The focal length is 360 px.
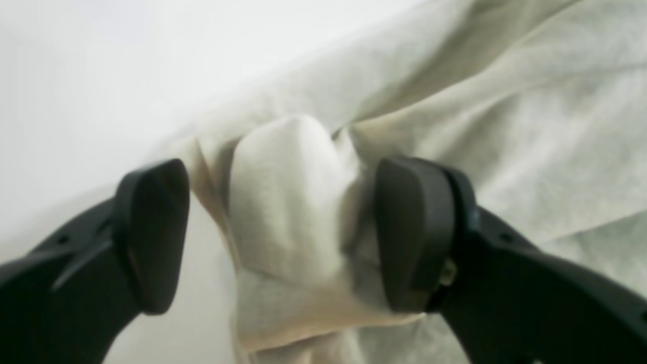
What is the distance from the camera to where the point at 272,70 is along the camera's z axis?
12.6 centimetres

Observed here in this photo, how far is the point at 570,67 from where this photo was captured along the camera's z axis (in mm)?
111

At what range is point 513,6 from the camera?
125 millimetres

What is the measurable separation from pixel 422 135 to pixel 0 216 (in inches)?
6.68

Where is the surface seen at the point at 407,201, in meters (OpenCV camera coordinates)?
(0.019, 0.005, 0.087)

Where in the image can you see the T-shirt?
(284, 213)

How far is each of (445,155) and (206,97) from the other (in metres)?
0.083

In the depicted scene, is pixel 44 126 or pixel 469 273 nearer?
pixel 469 273

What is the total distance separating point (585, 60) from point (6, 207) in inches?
8.36

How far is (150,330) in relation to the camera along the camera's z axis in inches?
5.75

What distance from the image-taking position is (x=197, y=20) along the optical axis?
0.125m

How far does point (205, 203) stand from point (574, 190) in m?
0.122

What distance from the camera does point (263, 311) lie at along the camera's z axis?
0.361ft

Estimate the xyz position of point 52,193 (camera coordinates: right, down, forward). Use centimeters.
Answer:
(-11.0, 0.5, 13.7)

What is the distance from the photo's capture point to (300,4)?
0.403ft

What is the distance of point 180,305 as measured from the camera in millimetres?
143

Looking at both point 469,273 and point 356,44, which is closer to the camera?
point 469,273
